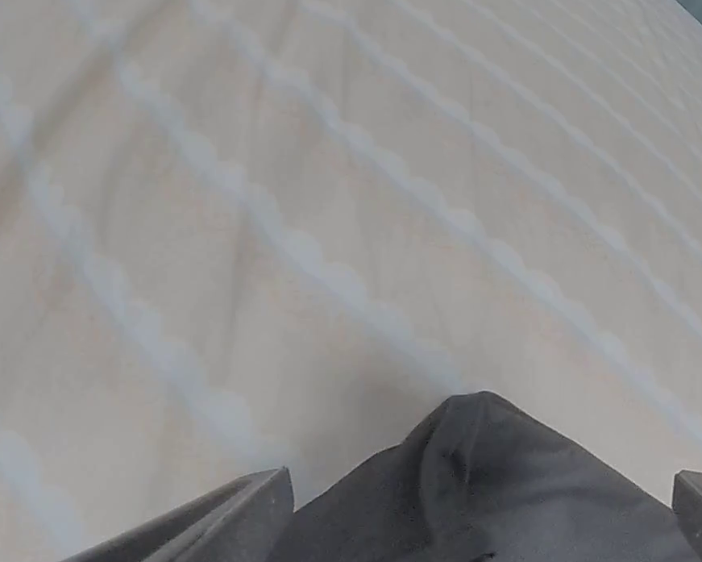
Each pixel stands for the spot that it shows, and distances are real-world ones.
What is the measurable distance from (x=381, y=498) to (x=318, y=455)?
0.101ft

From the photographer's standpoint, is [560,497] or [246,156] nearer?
[560,497]

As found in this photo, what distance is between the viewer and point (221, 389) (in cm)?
17.5

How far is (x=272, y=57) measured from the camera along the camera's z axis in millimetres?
265

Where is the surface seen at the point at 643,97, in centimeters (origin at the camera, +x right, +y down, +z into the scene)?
(30.8, -20.8, 36.0)

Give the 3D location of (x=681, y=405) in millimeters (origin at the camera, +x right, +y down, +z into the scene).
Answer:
(203, 82, 204)

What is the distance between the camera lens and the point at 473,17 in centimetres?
34.6

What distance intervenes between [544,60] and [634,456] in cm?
34.8

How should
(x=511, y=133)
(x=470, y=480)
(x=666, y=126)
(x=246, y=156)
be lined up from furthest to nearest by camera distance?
(x=666, y=126) > (x=511, y=133) > (x=246, y=156) > (x=470, y=480)

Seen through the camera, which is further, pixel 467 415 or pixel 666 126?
pixel 666 126

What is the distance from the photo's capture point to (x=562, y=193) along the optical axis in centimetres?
26.1

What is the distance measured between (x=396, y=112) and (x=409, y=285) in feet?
0.409

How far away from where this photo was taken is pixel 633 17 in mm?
473

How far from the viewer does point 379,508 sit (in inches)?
6.11

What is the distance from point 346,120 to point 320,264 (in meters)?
0.102

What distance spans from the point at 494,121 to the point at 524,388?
7.60 inches

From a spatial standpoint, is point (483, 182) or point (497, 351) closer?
point (497, 351)

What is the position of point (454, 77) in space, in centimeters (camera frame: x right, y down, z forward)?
(7.2, -15.6, 29.4)

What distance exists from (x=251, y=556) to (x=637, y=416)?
217mm

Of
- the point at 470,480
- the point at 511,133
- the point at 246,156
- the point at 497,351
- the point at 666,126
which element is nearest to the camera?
the point at 470,480

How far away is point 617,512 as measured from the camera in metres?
0.164

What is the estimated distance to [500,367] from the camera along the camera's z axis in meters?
0.198

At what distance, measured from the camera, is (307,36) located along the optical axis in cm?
28.2
